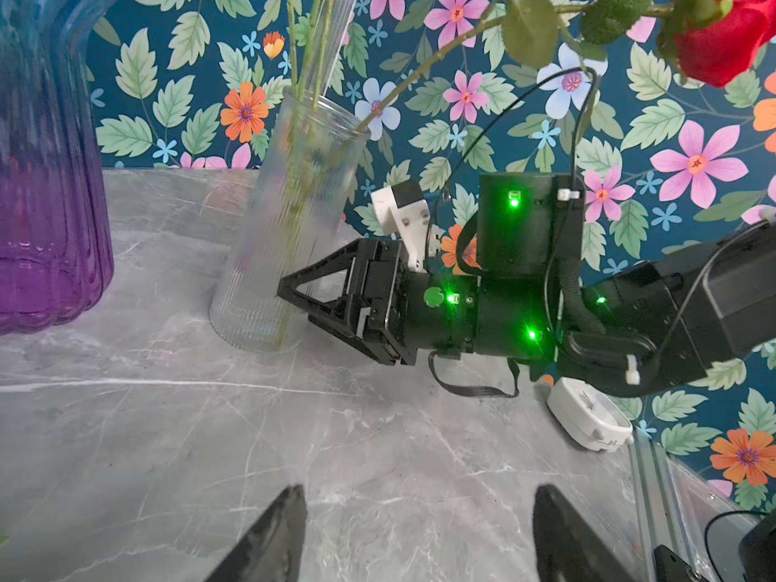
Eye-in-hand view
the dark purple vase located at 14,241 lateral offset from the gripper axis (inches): left: 9.6
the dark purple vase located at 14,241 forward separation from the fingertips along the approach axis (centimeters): 15.4
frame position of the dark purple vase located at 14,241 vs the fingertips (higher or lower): higher
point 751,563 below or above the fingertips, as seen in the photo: below
